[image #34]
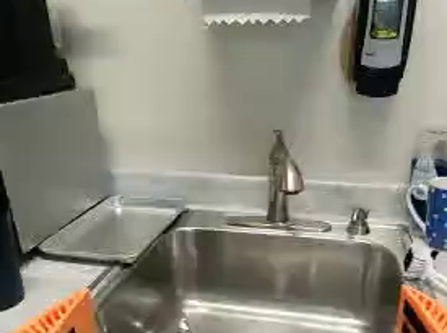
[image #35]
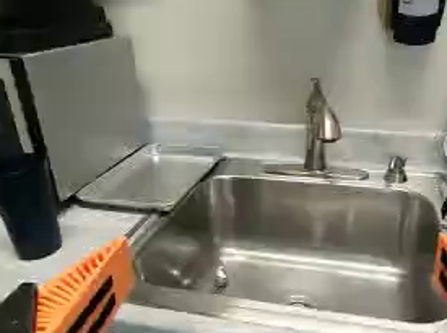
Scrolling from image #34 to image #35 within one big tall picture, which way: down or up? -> Down.
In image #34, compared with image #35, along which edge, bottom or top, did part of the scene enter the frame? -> Top.
